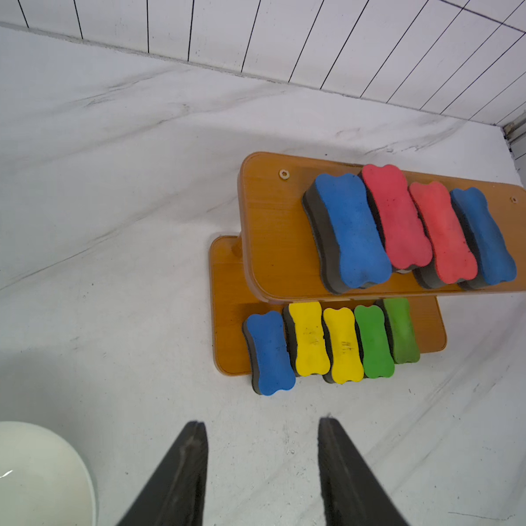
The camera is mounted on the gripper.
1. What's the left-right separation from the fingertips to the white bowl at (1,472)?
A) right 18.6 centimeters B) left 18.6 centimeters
B)
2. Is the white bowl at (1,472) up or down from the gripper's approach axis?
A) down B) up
A)
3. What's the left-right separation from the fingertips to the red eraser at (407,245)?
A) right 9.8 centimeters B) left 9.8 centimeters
A)
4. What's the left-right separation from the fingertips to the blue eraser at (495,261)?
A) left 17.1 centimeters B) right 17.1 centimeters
B)
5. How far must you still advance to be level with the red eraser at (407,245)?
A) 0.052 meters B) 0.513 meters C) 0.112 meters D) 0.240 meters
C)
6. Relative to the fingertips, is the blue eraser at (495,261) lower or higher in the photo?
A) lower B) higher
B)
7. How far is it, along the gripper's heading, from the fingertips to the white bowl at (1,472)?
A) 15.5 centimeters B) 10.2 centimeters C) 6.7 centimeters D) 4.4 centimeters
C)
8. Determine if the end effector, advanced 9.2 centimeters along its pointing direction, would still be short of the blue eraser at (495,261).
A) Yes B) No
A)
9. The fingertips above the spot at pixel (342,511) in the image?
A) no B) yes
B)
